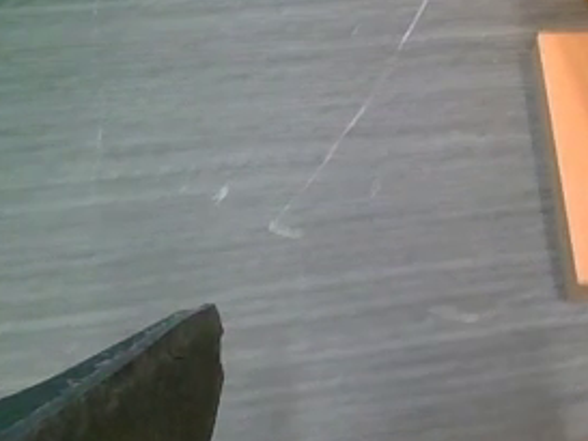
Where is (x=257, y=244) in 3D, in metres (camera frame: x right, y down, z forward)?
(-0.008, 0.006, 0.239)

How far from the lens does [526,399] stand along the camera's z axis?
0.709ft

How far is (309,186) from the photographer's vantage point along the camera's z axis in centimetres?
24.6

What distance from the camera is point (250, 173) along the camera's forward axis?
24.8 cm

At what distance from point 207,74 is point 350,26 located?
0.042m

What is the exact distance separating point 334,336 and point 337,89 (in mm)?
71

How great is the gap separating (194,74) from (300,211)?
0.051 m

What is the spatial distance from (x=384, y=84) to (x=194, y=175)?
0.057 metres

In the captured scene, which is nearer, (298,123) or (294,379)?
(294,379)

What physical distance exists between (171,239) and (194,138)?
3.0 cm

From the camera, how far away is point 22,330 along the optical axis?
9.15 inches

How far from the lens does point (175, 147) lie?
253 millimetres

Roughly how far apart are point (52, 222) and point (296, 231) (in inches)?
2.30

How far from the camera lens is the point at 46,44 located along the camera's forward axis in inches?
10.63

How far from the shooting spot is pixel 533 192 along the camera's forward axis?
241 millimetres

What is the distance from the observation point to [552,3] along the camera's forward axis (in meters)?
0.270

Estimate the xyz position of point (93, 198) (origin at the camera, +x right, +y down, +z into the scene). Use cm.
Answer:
(-4.8, -0.5, 24.7)

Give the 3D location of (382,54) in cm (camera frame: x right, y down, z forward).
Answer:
(2.6, -4.7, 26.4)

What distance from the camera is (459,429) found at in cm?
21.4
